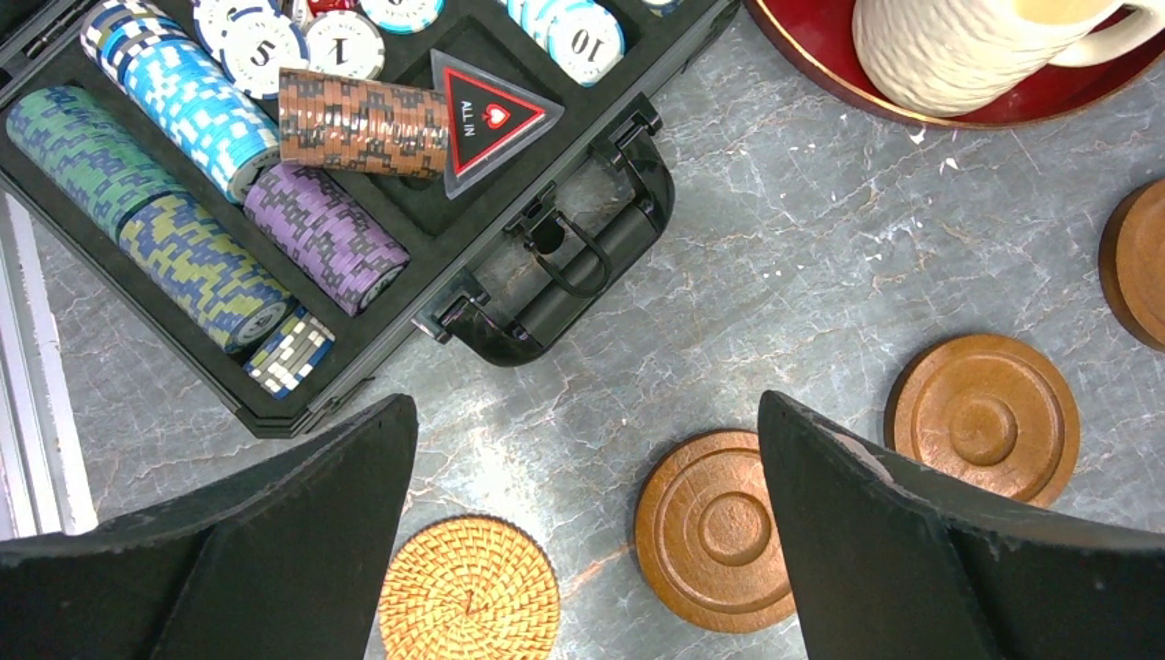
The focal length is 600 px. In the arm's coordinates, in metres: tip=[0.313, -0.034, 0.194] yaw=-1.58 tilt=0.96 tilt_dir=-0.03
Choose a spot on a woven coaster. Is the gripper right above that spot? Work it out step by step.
Woven coaster: pixel (471, 585)
Spot straight below the gripper: (578, 391)
Gap right in the picture ≈ -0.058 m
Gap up in the picture ≈ -0.104 m
Picture right, in the arm's axes = (cos(yaw), sin(yaw)) = (cos(-1.58), sin(-1.58)) = (-0.009, -1.000)
Picture up, in the arm's axes = (-sin(yaw), cos(yaw)) = (1.000, -0.009)
Move = gap right * picture right + gap up * picture up = -0.058 * (-0.009, -1.000) + (-0.104) * (1.000, -0.009) = (-0.103, 0.059) m
Target = tip + move = (0.313, -0.034) + (-0.103, 0.059) = (0.210, 0.025) m
Length of the move = sqrt((-0.103)^2 + 0.059^2) = 0.119 m
Lined up (within 0.02 m)? 0.119 >= 0.02, so no
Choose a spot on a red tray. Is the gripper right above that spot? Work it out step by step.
Red tray: pixel (819, 28)
Spot straight below the gripper: (578, 391)
Gap right in the picture ≈ 0.140 m
Gap up in the picture ≈ 0.208 m
Picture right, in the arm's axes = (cos(yaw), sin(yaw)) = (cos(-1.58), sin(-1.58)) = (-0.009, -1.000)
Picture up, in the arm's axes = (-sin(yaw), cos(yaw)) = (1.000, -0.009)
Move = gap right * picture right + gap up * picture up = 0.140 * (-0.009, -1.000) + 0.208 * (1.000, -0.009) = (0.207, -0.142) m
Target = tip + move = (0.313, -0.034) + (0.207, -0.142) = (0.520, -0.176) m
Length of the move = sqrt(0.207^2 + (-0.142)^2) = 0.251 m
Lined up (within 0.02 m)? 0.251 >= 0.02, so no
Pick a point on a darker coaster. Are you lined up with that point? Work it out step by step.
Darker coaster: pixel (1134, 233)
Spot straight below the gripper: (578, 391)
Gap right in the picture ≈ 0.322 m
Gap up in the picture ≈ 0.089 m
Picture right, in the arm's axes = (cos(yaw), sin(yaw)) = (cos(-1.58), sin(-1.58)) = (-0.009, -1.000)
Picture up, in the arm's axes = (-sin(yaw), cos(yaw)) = (1.000, -0.009)
Move = gap right * picture right + gap up * picture up = 0.322 * (-0.009, -1.000) + 0.089 * (1.000, -0.009) = (0.086, -0.323) m
Target = tip + move = (0.313, -0.034) + (0.086, -0.323) = (0.399, -0.357) m
Length of the move = sqrt(0.086^2 + (-0.323)^2) = 0.334 m
Lined up (within 0.02 m)? 0.334 >= 0.02, so no
